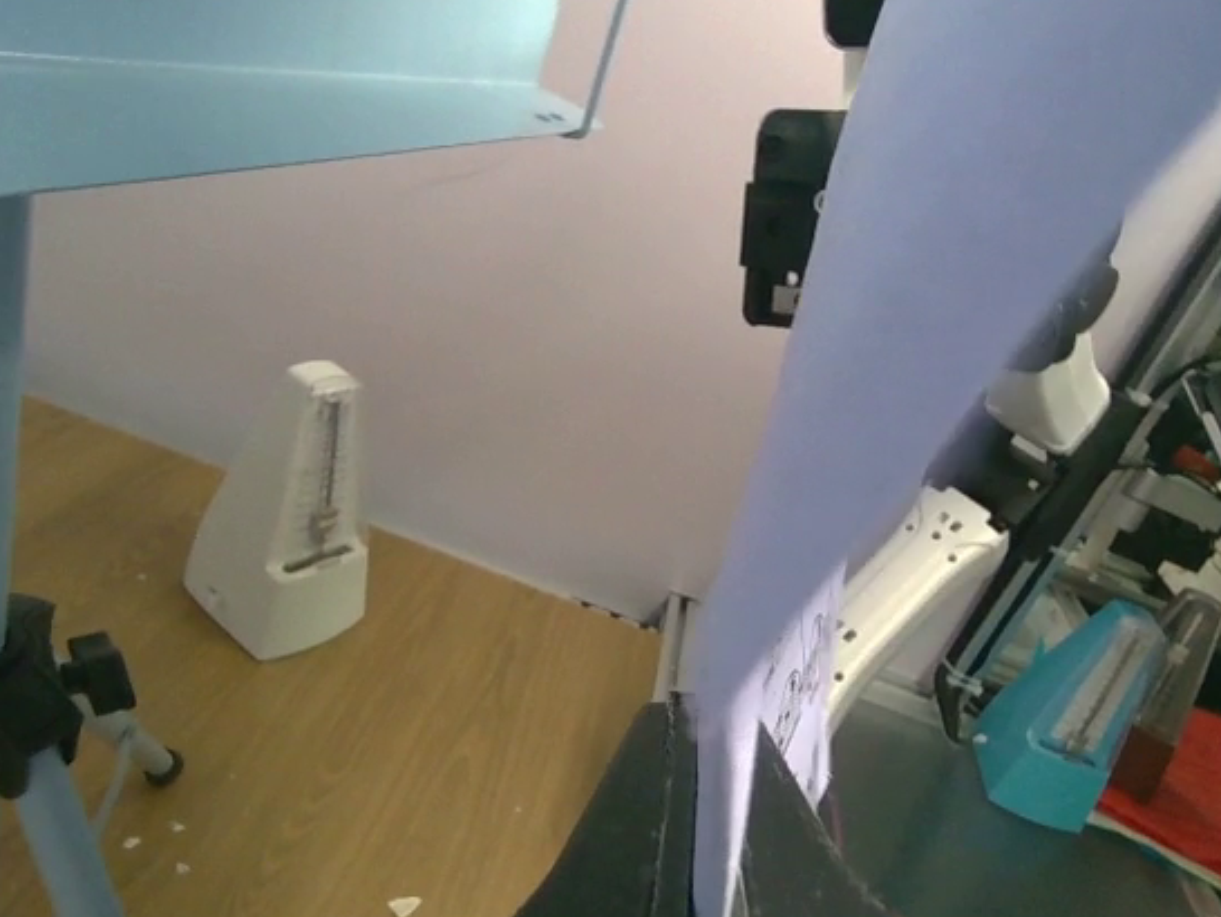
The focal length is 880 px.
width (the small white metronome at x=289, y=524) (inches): 4.1
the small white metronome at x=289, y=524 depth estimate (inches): 23.5
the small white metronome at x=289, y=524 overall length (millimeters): 192
